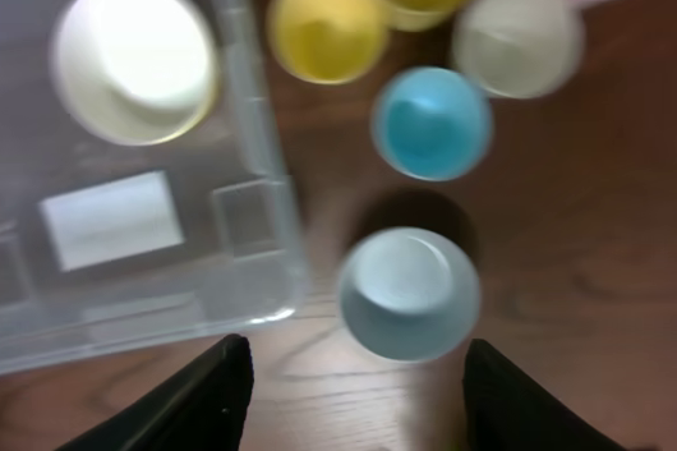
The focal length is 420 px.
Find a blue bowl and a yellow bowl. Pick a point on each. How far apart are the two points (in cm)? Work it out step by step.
Blue bowl: pixel (431, 113), depth ~ 33.1 cm
Yellow bowl: pixel (326, 23), depth ~ 31.5 cm
Offset in the image plane ~ 10.5 cm
Depth offset = 33.1 - 31.5 = 1.6 cm
Straight-line distance = sqrt(offset in the image plane**2 + depth offset**2) = sqrt(10.5**2 + 1.6**2) = 10.6 cm
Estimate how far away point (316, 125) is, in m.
0.376
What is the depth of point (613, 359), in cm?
40.4
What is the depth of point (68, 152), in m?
0.383
